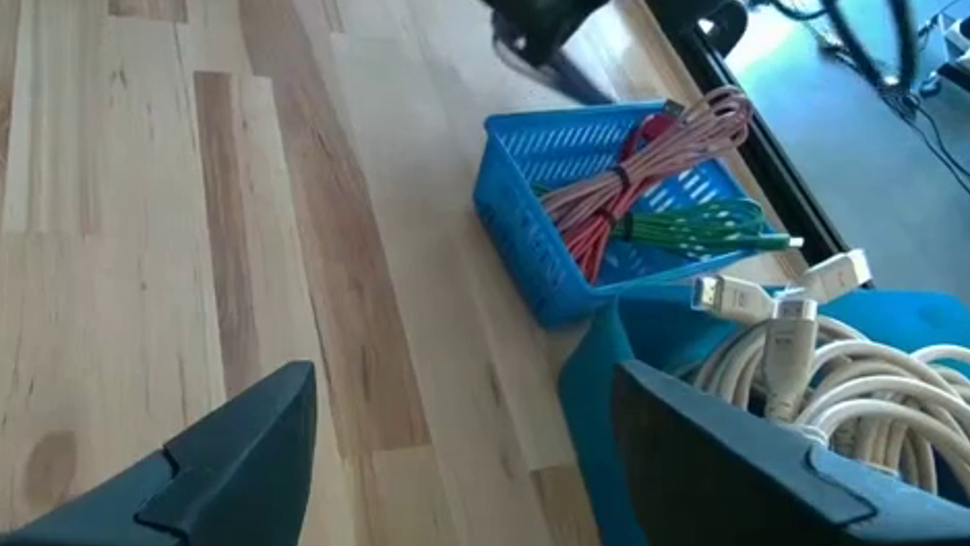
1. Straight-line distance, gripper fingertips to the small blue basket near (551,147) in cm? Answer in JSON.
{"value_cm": 29.8}
